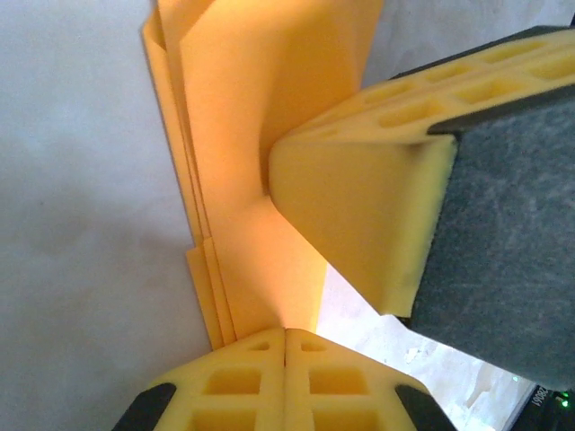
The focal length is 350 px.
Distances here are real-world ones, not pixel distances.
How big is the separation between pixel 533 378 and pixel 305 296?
53 mm

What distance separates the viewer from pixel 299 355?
0.075 m

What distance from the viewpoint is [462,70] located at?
77 mm

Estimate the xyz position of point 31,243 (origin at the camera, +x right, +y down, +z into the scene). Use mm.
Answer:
(-41, 4, 57)

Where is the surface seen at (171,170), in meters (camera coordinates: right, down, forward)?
(-0.022, -0.009, 0.069)

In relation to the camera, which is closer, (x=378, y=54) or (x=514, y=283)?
(x=514, y=283)

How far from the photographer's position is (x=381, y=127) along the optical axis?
0.063m

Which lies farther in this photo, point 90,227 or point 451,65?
point 451,65

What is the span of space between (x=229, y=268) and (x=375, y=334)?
0.070 metres

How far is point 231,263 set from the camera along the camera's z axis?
8.1 centimetres

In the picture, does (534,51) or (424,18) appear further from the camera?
(424,18)

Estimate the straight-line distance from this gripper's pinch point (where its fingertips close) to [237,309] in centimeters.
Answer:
1.9

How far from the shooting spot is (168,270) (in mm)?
73

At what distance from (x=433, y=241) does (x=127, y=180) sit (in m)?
0.054

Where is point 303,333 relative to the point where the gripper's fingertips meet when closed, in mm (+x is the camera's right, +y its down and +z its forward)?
(5, -6, -7)

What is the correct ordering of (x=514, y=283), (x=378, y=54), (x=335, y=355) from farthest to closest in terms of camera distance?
(x=378, y=54) > (x=335, y=355) > (x=514, y=283)

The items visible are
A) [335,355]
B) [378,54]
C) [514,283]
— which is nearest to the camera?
[514,283]

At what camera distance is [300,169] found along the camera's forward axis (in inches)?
2.76

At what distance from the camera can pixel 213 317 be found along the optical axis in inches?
3.18

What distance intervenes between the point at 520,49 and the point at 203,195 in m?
0.074

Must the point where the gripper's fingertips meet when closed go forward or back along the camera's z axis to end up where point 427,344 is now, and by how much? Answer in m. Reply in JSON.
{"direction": "forward", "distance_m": 0.057}

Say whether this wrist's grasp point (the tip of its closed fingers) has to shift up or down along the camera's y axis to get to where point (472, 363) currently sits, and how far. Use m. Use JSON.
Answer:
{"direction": "down", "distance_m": 0.044}

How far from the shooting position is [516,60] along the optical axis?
0.224 ft

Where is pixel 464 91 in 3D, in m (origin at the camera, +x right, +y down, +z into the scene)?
(0.033, -0.023, 0.063)

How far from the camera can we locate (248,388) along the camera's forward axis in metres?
0.073

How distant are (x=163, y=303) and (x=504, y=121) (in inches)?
2.65

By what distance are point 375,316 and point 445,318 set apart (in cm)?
6.4
